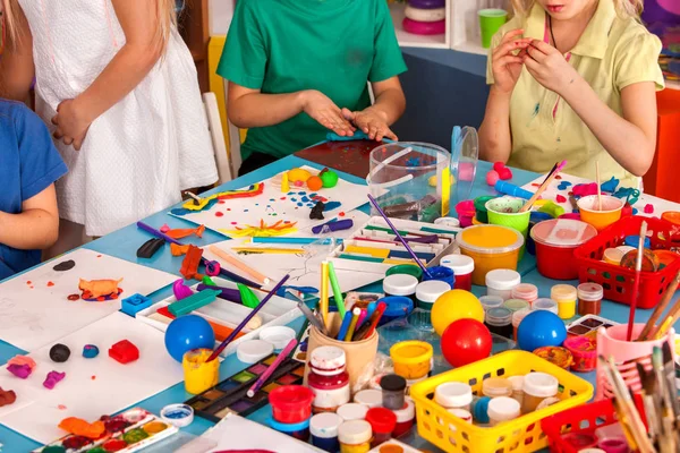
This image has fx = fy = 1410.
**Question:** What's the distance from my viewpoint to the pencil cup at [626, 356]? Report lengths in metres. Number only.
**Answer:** 1.544

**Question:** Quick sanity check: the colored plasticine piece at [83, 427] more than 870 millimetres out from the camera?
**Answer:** Yep.

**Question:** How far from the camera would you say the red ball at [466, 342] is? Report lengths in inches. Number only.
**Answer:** 64.1

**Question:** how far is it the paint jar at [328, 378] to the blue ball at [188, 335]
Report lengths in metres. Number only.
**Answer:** 0.225

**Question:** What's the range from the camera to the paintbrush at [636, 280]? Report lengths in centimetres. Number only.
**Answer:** 158.5

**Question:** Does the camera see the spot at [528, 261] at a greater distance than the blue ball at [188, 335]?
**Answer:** Yep.

